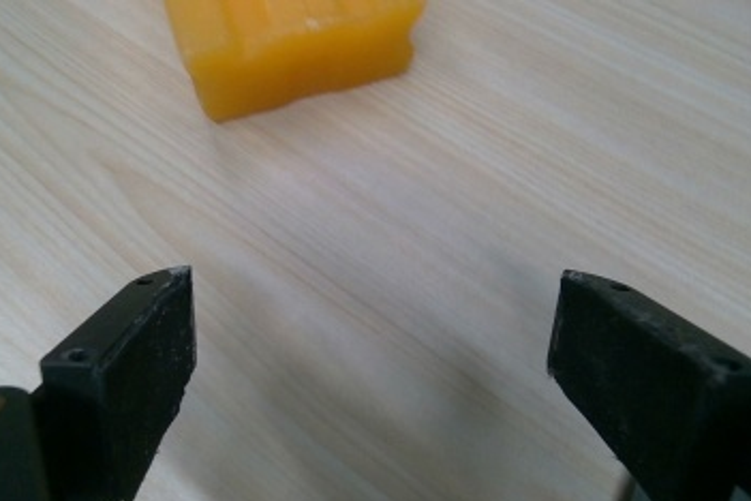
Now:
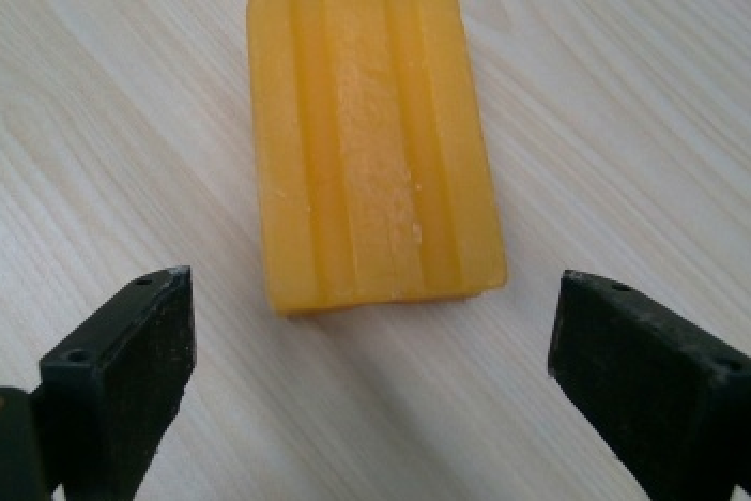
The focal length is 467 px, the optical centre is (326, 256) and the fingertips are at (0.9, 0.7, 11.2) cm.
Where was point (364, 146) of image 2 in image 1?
out of view
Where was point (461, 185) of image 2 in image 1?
out of view
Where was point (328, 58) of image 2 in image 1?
out of view
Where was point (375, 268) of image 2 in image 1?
[288, 8]
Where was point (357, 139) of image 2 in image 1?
out of view
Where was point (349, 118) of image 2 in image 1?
out of view
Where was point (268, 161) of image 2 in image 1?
out of view
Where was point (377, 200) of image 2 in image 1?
out of view
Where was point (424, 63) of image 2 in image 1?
out of view
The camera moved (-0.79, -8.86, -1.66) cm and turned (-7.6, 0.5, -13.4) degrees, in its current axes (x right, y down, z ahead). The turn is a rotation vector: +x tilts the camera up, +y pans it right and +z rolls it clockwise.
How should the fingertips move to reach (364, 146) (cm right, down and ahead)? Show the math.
In image 1: out of view, so can't triangulate
Depth by eye ≈ 14.0 cm
Right of the camera = (x − centre x) × depth / focal length = (364 − 326) × 14.0 / 467 = 1.1 cm
Down from the camera = (y − centre y) × depth / focal length = (146 − 256) × 14.0 / 467 = -3.3 cm
Offset = (right, down, depth) − fingertips = (1.1, -3.3, 14.0) − (0.9, 0.7, 11.2) = (0.2, -4.0, 2.8) cm
Is that point where the fingertips would close? no
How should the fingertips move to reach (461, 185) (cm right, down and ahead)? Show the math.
In image 1: out of view, so can't triangulate
Depth by eye ≈ 13.9 cm
Right of the camera = (x − centre x) × depth / focal length = (461 − 326) × 13.9 / 467 = 4.0 cm
Down from the camera = (y − centre y) × depth / focal length = (185 − 256) × 13.9 / 467 = -2.1 cm
Offset = (right, down, depth) − fingertips = (4.0, -2.1, 13.9) − (0.9, 0.7, 11.2) = (3.1, -2.8, 2.7) cm
Is that point where the fingertips would close? no
